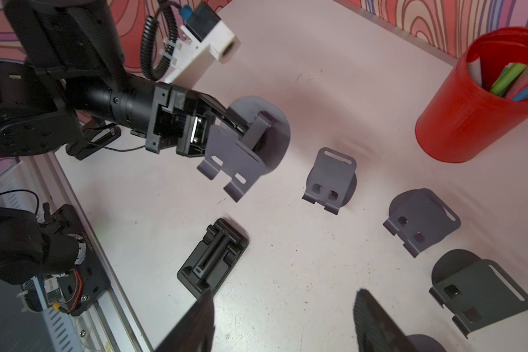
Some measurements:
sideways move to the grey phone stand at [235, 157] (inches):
left 2.1
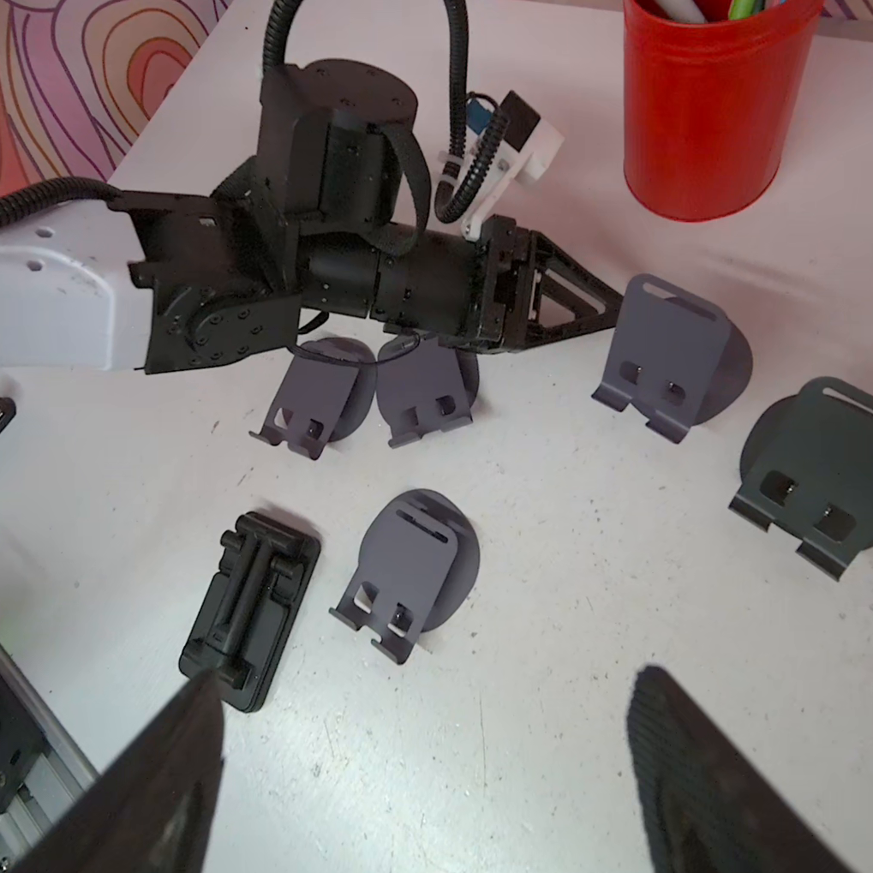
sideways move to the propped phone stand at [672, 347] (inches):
right 5.3
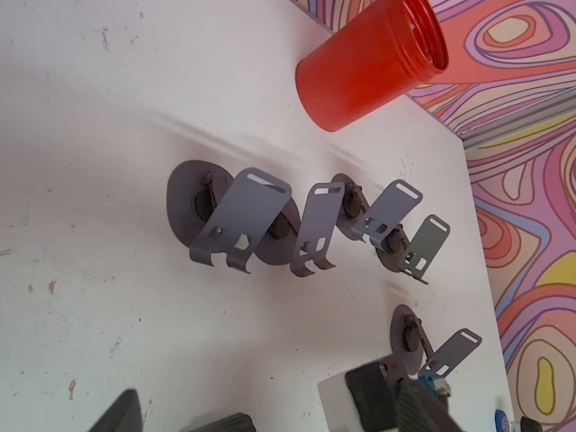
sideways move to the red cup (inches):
right 5.0
